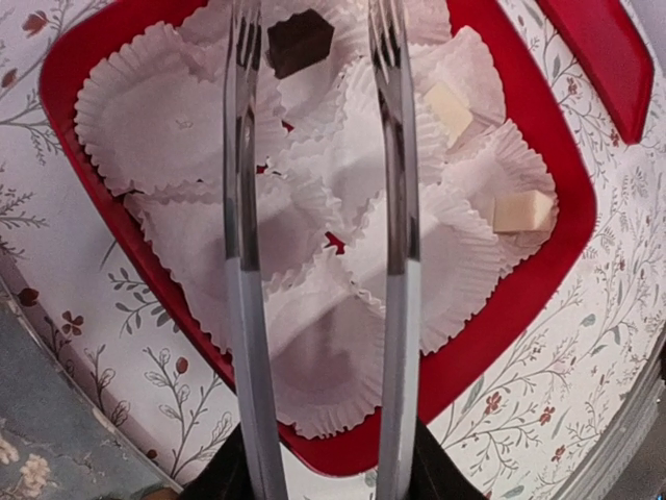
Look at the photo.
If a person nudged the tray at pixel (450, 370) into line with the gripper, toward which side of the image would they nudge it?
Left.
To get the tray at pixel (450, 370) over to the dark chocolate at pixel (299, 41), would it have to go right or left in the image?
Left.
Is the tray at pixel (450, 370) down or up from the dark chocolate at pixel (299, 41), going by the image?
Down.
